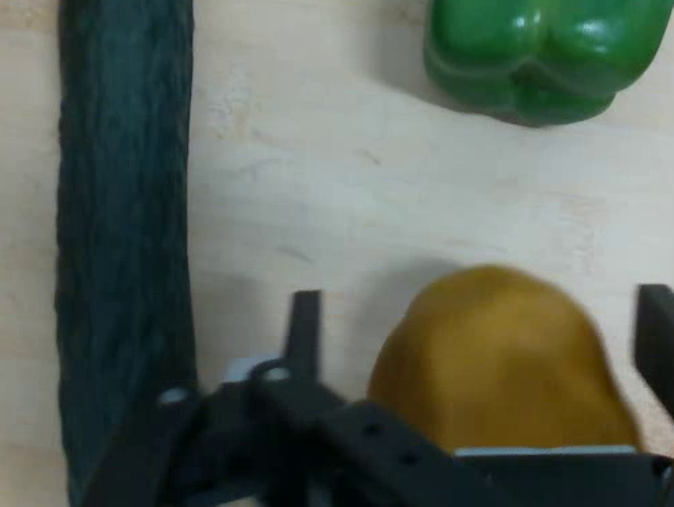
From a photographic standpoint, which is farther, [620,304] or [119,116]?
[620,304]

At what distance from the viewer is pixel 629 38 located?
0.191 metres

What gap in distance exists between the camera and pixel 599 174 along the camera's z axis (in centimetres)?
23.8

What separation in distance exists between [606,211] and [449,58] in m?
0.069

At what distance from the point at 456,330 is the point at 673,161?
0.111 m

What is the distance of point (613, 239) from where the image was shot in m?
0.233

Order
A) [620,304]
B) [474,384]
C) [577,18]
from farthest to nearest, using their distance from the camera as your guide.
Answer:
[620,304] → [577,18] → [474,384]

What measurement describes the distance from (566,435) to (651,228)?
10.7cm

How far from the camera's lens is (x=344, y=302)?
226 mm

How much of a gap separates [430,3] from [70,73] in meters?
0.092

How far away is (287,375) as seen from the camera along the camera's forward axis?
14.3 centimetres

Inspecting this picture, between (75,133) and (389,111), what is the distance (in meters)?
0.088

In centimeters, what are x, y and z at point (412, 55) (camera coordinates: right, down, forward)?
(2.3, -5.9, 24.4)

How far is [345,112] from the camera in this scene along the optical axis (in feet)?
0.783

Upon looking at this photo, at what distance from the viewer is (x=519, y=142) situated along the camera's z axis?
9.40 inches

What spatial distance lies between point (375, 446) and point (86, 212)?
11.5cm

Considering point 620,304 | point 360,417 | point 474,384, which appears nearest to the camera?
point 360,417

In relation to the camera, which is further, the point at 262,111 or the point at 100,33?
the point at 262,111

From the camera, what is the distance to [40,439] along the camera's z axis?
0.215m

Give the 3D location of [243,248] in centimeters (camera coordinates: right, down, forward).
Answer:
(-2.6, -0.2, 22.9)

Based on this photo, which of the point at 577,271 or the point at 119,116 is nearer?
the point at 119,116

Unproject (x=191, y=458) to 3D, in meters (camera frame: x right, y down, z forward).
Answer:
(-0.023, 0.033, 0.133)

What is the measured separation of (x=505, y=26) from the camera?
191 millimetres
